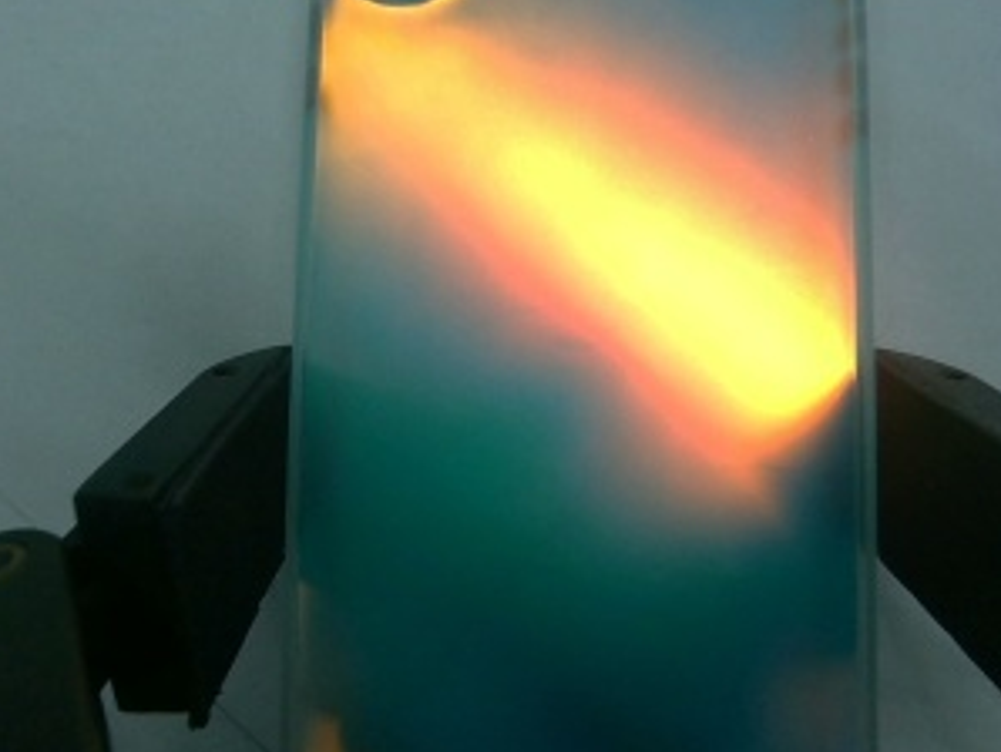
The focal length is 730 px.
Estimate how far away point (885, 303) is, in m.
0.09
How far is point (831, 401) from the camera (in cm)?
8.4
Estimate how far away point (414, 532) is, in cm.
8.4
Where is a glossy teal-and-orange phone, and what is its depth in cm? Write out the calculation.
Location: (576, 370)
Edge pixels: (297, 355), (864, 355)
Apparent size = 864 - 297 = 567 px
Actual size: about 6.7 cm
Distance from the camera = focal length * actual size / apparent size = 730 * 6.7 / 567 = 8.6 cm
